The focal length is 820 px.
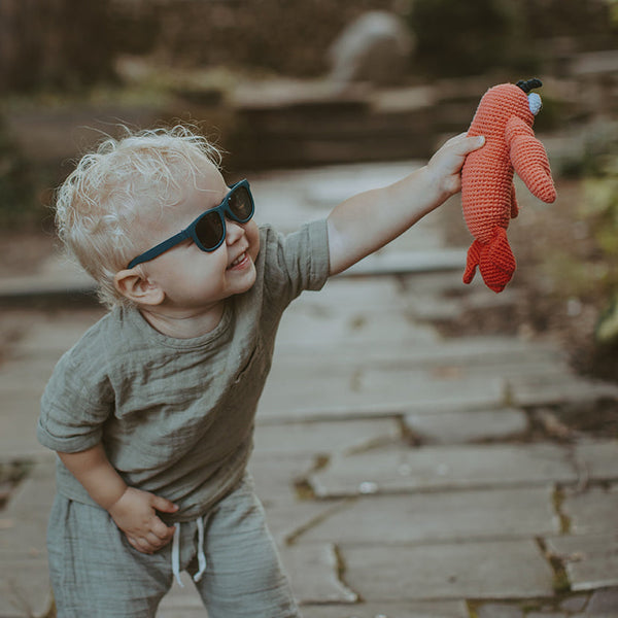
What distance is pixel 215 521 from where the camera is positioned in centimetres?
179

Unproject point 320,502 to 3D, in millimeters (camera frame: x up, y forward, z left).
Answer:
(-640, 2721, -39)

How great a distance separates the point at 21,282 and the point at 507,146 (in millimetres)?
4396

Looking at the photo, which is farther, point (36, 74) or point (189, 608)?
point (36, 74)

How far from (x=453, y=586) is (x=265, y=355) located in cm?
96

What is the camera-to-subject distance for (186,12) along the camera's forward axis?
14508mm

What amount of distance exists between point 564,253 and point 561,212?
124 centimetres

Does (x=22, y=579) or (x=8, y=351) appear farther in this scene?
(x=8, y=351)

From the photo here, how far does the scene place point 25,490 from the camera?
2.87 m

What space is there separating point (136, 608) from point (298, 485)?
3.90ft

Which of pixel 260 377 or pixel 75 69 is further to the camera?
pixel 75 69

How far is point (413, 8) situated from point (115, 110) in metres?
6.10

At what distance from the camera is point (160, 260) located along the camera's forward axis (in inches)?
60.1

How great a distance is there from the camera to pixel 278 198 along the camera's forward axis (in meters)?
7.53

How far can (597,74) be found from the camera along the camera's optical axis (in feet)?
36.1

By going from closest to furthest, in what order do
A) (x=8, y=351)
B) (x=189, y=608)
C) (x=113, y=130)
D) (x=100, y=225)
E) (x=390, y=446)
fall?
(x=100, y=225), (x=189, y=608), (x=390, y=446), (x=8, y=351), (x=113, y=130)

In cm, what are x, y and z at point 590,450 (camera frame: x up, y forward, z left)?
(-50, 291, -100)

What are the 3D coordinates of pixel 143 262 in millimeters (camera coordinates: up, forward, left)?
(87, 1525, 307)

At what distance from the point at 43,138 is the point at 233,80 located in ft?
17.3

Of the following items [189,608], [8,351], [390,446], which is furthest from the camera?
[8,351]

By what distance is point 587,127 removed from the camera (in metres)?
8.98

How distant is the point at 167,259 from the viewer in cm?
153

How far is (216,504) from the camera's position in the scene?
180 cm
